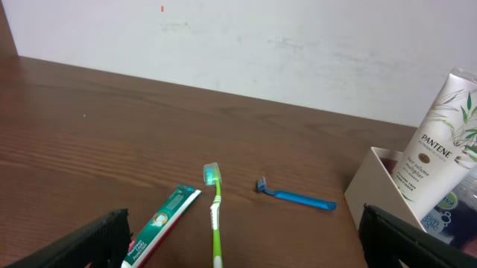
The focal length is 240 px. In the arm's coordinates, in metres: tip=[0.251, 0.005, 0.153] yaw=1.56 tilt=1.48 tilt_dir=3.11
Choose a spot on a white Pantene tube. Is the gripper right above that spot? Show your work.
White Pantene tube: pixel (436, 150)
Spot straight below the gripper: below the image
Error right in the image: about 0.195 m
Error up in the image: about 0.124 m
Image right, in the arm's axes = (cos(yaw), sin(yaw)) = (cos(1.56), sin(1.56)) = (0.011, 1.000)
Image up, in the arm's axes = (-sin(yaw), cos(yaw)) = (-1.000, 0.011)
Move = error right * image right + error up * image up = 0.195 * (0.011, 1.000) + 0.124 * (-1.000, 0.011) = (-0.122, 0.196) m
Goal = tip + move = (0.251, 0.005) + (-0.122, 0.196) = (0.129, 0.201) m
Length of the move = sqrt((-0.122)^2 + 0.196^2) = 0.231 m
Lined up (within 0.02 m)? 0.231 >= 0.02, so no
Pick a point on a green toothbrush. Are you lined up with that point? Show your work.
Green toothbrush: pixel (217, 217)
Spot straight below the gripper: below the image
Error right in the image: about 0.005 m
Error up in the image: about 0.128 m
Image right, in the arm's axes = (cos(yaw), sin(yaw)) = (cos(1.56), sin(1.56)) = (0.011, 1.000)
Image up, in the arm's axes = (-sin(yaw), cos(yaw)) = (-1.000, 0.011)
Move = error right * image right + error up * image up = 0.005 * (0.011, 1.000) + 0.128 * (-1.000, 0.011) = (-0.128, 0.006) m
Goal = tip + move = (0.251, 0.005) + (-0.128, 0.006) = (0.123, 0.011) m
Length of the move = sqrt((-0.128)^2 + 0.006^2) = 0.128 m
Lined up (within 0.02 m)? 0.128 >= 0.02, so no
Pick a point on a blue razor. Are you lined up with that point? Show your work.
Blue razor: pixel (298, 196)
Spot straight below the gripper: below the image
Error right in the image: about 0.113 m
Error up in the image: about 0.177 m
Image right, in the arm's axes = (cos(yaw), sin(yaw)) = (cos(1.56), sin(1.56)) = (0.011, 1.000)
Image up, in the arm's axes = (-sin(yaw), cos(yaw)) = (-1.000, 0.011)
Move = error right * image right + error up * image up = 0.113 * (0.011, 1.000) + 0.177 * (-1.000, 0.011) = (-0.176, 0.115) m
Goal = tip + move = (0.251, 0.005) + (-0.176, 0.115) = (0.075, 0.120) m
Length of the move = sqrt((-0.176)^2 + 0.115^2) = 0.210 m
Lined up (within 0.02 m)? 0.210 >= 0.02, so no
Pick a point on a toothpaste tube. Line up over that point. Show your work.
Toothpaste tube: pixel (160, 224)
Spot straight below the gripper: below the image
Error right in the image: about -0.055 m
Error up in the image: about 0.101 m
Image right, in the arm's axes = (cos(yaw), sin(yaw)) = (cos(1.56), sin(1.56)) = (0.011, 1.000)
Image up, in the arm's axes = (-sin(yaw), cos(yaw)) = (-1.000, 0.011)
Move = error right * image right + error up * image up = -0.055 * (0.011, 1.000) + 0.101 * (-1.000, 0.011) = (-0.102, -0.054) m
Goal = tip + move = (0.251, 0.005) + (-0.102, -0.054) = (0.149, -0.049) m
Length of the move = sqrt((-0.102)^2 + (-0.054)^2) = 0.115 m
Lined up already (within 0.02 m)? 0.115 >= 0.02, so no
